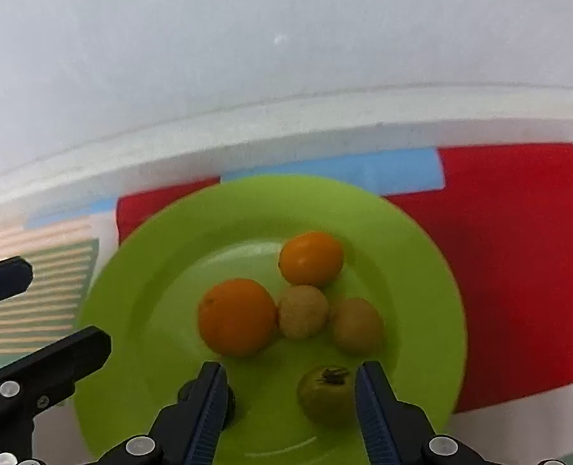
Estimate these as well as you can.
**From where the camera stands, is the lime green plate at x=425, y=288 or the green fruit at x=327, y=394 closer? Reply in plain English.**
Closer: the green fruit

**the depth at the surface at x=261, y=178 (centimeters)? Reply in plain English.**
Depth: 26.4 cm.

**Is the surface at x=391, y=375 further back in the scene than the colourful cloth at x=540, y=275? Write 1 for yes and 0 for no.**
0

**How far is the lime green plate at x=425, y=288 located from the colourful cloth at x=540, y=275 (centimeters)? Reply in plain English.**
I'd say 8.3 cm.

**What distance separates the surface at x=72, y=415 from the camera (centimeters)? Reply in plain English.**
The surface at x=72, y=415 sits about 19.2 cm away.

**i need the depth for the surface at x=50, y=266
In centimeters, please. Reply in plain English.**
About 27.2 cm.

